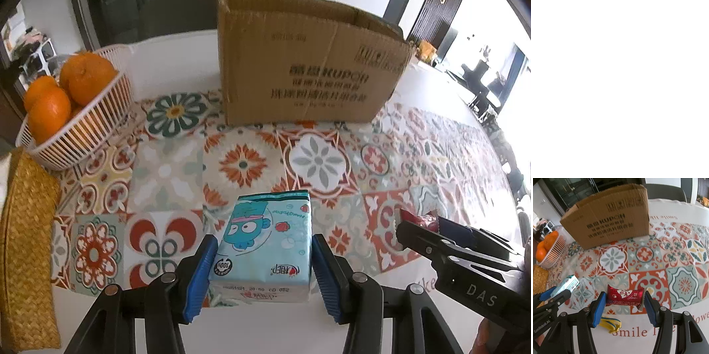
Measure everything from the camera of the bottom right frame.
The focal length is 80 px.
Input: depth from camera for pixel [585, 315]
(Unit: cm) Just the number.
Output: 6.6
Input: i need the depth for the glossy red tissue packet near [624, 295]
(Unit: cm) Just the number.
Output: 10.6
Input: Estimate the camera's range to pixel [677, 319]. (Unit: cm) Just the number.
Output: 5.8
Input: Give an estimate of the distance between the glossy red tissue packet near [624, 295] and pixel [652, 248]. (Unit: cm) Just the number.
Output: 16.5
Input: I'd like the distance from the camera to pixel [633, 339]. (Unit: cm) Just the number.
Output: 13.0
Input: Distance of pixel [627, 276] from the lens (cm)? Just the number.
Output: 20.2
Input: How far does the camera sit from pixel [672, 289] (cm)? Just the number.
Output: 15.9
